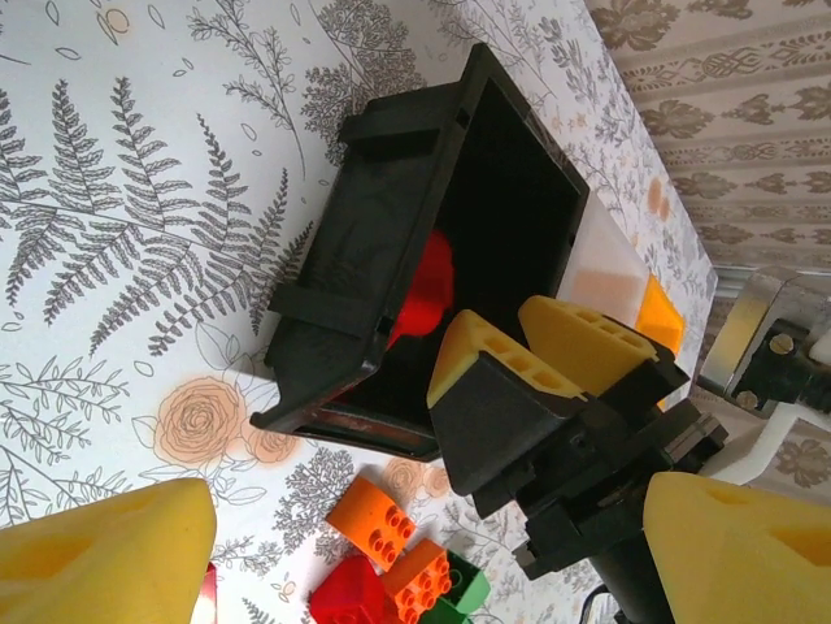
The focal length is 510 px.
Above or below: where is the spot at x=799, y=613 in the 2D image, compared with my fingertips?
below
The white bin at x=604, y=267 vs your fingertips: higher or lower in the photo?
higher
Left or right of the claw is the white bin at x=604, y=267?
right
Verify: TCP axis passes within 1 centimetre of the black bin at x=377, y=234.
no
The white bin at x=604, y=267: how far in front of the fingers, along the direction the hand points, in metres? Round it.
0.23 metres
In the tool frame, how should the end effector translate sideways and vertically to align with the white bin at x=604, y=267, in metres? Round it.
0.11 metres to the right, then 0.04 metres down
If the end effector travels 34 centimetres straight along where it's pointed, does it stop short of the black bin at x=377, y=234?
no
